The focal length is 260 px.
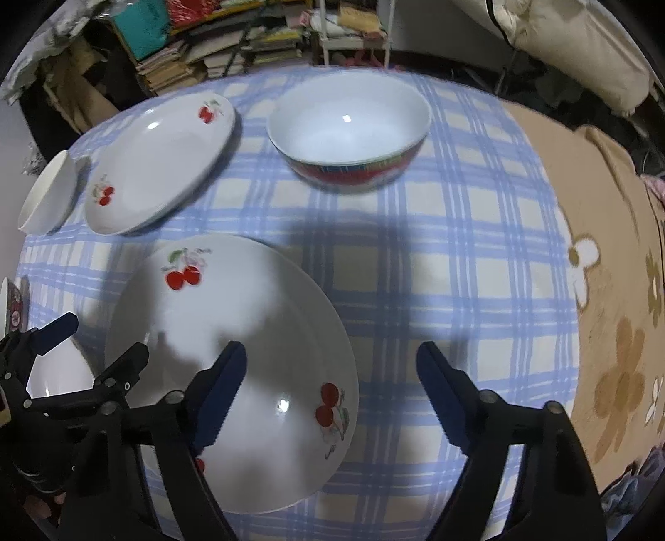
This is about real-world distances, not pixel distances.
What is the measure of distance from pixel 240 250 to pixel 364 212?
8.8cm

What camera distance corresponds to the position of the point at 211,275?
0.537 ft

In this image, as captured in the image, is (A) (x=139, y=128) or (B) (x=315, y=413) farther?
(A) (x=139, y=128)

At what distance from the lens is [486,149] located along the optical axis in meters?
0.190

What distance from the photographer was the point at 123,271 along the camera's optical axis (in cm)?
17.4

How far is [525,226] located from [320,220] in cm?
16.7

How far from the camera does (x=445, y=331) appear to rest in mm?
150

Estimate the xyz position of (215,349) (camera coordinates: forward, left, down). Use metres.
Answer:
(0.159, 0.080, 0.051)

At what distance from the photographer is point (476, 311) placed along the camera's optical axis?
151 millimetres

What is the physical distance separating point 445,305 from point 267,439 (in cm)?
14.7

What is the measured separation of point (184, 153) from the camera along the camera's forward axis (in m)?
0.209

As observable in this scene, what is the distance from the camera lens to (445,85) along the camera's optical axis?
0.761 feet

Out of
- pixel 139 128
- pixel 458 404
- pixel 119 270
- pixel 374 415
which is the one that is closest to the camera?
pixel 458 404

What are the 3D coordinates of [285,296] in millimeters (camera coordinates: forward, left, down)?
(154, 28, 12)

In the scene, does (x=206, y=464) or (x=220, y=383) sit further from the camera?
(x=206, y=464)

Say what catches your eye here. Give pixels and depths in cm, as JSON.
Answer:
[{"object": "table", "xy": [415, 270], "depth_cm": 16.2}, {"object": "red bowl", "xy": [353, 150], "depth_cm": 19.5}]

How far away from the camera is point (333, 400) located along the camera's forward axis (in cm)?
13.5

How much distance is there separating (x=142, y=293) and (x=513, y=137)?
0.380m
